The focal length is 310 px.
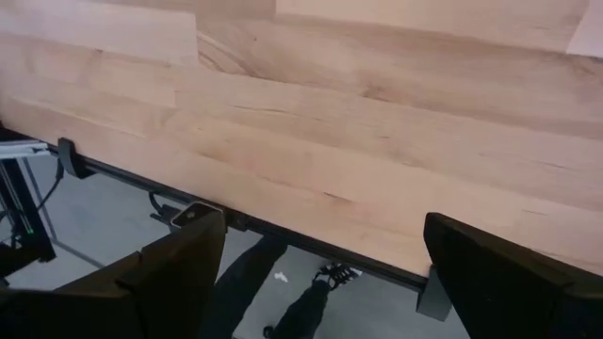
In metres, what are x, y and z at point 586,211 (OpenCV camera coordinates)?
(0.194, 0.027, 0.205)

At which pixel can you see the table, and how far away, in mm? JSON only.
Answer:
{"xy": [377, 141], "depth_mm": 245}

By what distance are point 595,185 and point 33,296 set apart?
276mm

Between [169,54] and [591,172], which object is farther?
[169,54]

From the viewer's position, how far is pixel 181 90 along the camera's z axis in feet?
1.01

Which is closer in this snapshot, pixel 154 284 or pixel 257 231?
pixel 154 284

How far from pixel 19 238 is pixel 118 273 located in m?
0.71

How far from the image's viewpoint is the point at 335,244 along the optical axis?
0.31m

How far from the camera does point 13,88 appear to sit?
0.43 m

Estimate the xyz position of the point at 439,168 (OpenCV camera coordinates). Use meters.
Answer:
(0.107, -0.003, 0.233)

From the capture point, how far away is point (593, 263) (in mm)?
217

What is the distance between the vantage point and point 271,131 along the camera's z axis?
0.28 m

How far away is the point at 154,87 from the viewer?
0.32m

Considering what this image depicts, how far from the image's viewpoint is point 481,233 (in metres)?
0.09

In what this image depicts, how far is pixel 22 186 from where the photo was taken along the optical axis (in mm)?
541

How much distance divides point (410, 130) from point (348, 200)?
0.09 m

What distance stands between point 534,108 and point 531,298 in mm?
177
